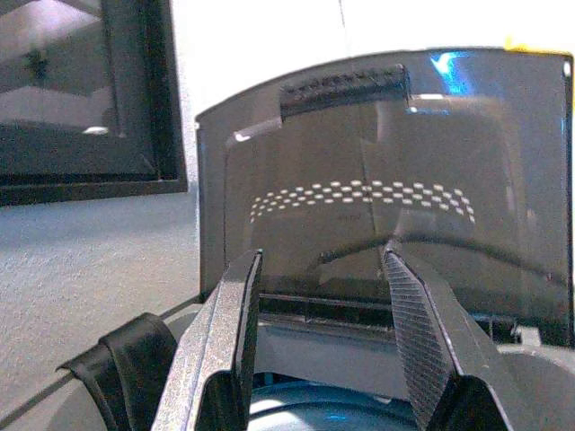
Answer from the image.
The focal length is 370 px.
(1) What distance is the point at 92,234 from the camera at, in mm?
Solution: About 513 millimetres.
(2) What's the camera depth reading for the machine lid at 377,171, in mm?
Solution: About 389 millimetres.
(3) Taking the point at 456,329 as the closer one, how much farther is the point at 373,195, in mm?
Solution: About 322 millimetres.
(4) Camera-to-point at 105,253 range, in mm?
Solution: About 530 millimetres.
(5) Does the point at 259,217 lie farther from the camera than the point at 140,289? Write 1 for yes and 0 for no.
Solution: 0
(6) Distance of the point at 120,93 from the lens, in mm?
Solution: About 591 millimetres.
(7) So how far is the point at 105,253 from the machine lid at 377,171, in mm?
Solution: About 401 millimetres.
